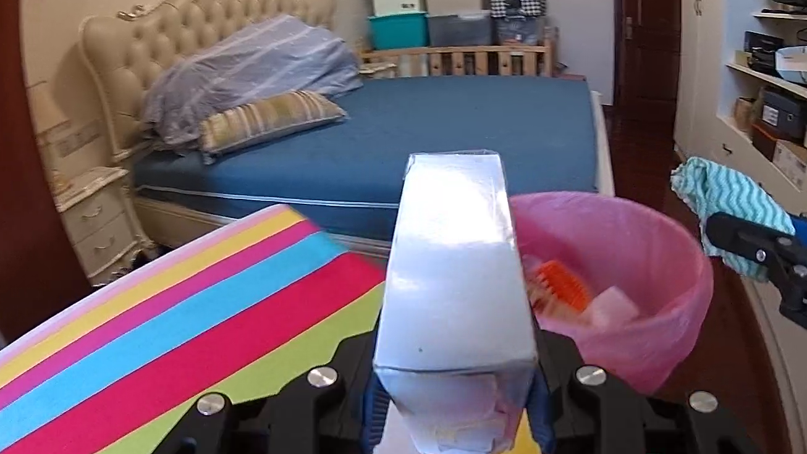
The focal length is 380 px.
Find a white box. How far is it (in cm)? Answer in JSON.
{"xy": [456, 344], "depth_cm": 7.9}
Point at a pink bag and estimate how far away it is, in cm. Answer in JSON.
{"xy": [613, 241], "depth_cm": 42.4}
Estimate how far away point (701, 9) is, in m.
1.748
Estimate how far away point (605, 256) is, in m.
0.435
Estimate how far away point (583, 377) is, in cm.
7.6
